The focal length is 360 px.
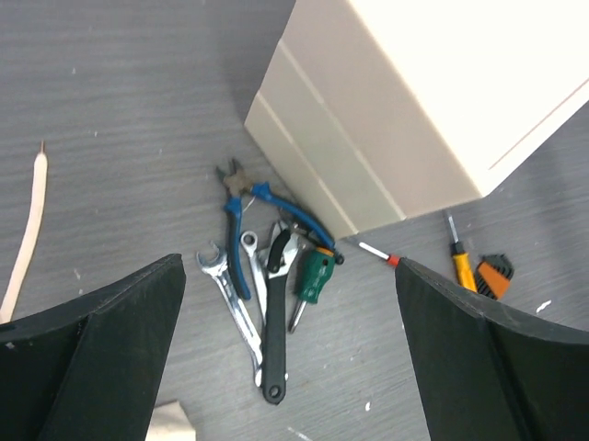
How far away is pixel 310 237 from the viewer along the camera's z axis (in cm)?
41.9

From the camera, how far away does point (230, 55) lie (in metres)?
0.434

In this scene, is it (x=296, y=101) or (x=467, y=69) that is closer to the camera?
(x=467, y=69)

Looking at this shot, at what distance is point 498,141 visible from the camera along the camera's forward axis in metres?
0.220

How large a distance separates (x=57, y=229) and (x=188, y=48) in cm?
24.6

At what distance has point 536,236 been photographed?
0.537 metres

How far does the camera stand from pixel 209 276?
0.384 m

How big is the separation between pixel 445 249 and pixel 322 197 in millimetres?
216

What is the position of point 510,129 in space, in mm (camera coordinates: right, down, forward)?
(135, -58, 224)

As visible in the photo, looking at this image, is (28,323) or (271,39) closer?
(28,323)

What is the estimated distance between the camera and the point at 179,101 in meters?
0.405

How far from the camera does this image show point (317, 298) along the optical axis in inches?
15.50

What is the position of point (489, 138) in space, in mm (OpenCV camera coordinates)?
(118, -51, 218)

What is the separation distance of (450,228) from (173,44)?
1.378 ft

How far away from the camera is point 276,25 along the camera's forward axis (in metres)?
0.460

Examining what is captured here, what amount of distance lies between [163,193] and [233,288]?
4.98 inches

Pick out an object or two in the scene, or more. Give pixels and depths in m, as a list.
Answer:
- thin pale wooden stick (28, 229): 0.339 m

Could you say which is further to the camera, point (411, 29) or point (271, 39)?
point (271, 39)
